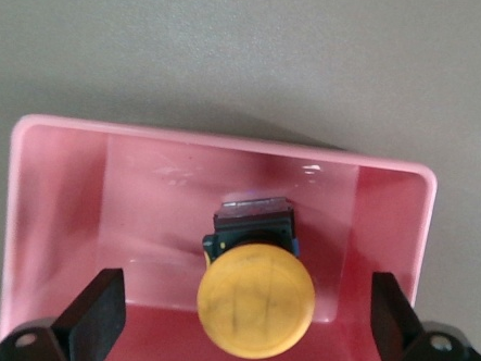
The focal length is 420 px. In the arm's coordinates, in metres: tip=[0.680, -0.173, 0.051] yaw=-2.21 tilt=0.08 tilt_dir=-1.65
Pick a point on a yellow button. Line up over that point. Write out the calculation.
Yellow button: at (256, 295)
Spot straight below the gripper: (251, 282)
Error right in the picture ~ 0.001 m
Error up in the picture ~ 0.008 m (measured in the arm's xy plane; from this camera angle, the point appears below the landing spot)
Picture right, in the arm's axes = (cos(yaw), sin(yaw)) = (cos(-2.21), sin(-2.21)) = (-0.597, -0.803)
Picture up, in the arm's axes = (-sin(yaw), cos(yaw)) = (0.803, -0.597)
Move = error right * picture right + error up * picture up = 0.001 * (-0.597, -0.803) + 0.008 * (0.803, -0.597) = (0.006, -0.006) m
Target = tip + move = (0.680, -0.173) + (0.006, -0.006) = (0.686, -0.179) m
Length of the move = sqrt(0.006**2 + (-0.006)**2) = 0.008 m
Lined up before moving (within 0.02 m)? 0.008 < 0.02, so yes
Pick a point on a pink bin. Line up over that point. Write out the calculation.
Pink bin: at (106, 195)
Spot straight below the gripper: (251, 282)
Error right in the picture ~ -0.071 m
Error up in the picture ~ 0.025 m
Picture right, in the arm's axes = (cos(yaw), sin(yaw)) = (cos(-2.21), sin(-2.21)) = (-0.597, -0.803)
Picture up, in the arm's axes = (-sin(yaw), cos(yaw)) = (0.803, -0.597)
Move = error right * picture right + error up * picture up = -0.071 * (-0.597, -0.803) + 0.025 * (0.803, -0.597) = (0.062, 0.042) m
Target = tip + move = (0.680, -0.173) + (0.062, 0.042) = (0.742, -0.131) m
Length of the move = sqrt(0.062**2 + 0.042**2) = 0.075 m
Lined up before moving (within 0.02 m)? 0.075 >= 0.02, so no
